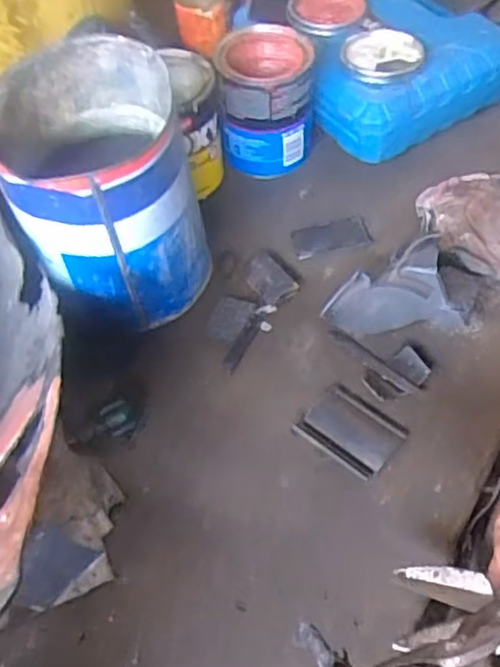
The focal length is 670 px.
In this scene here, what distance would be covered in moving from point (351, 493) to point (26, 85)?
437 mm

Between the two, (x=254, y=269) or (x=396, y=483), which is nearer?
(x=396, y=483)

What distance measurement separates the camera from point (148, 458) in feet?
1.881

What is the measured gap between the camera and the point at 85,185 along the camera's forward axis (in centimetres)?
50.0

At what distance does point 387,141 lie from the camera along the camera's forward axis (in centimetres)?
72.4

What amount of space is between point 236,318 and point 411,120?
287mm

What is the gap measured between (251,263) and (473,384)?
0.247 metres

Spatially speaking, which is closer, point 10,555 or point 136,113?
point 10,555

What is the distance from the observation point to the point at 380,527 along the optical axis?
52.8 cm

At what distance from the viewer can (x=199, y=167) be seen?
0.712 metres

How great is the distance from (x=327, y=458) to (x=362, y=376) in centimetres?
8.6

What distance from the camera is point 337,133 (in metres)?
0.753

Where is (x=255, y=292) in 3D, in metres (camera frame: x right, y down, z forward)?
(0.005, -0.039, 0.664)

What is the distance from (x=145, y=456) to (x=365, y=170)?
39.6 centimetres

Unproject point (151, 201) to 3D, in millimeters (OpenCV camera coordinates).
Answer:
(-77, -103, 537)

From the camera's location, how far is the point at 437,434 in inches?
22.23

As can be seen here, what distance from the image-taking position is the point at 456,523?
526 millimetres

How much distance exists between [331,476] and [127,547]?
17.3 cm

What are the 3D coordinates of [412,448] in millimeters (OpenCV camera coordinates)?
(136, 96, 555)

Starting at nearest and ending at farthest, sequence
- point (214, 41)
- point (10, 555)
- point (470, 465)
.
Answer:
point (10, 555) < point (470, 465) < point (214, 41)

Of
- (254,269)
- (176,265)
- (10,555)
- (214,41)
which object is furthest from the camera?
(214,41)

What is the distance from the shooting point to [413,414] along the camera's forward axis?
573 mm

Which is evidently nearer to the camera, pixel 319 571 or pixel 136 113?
pixel 319 571
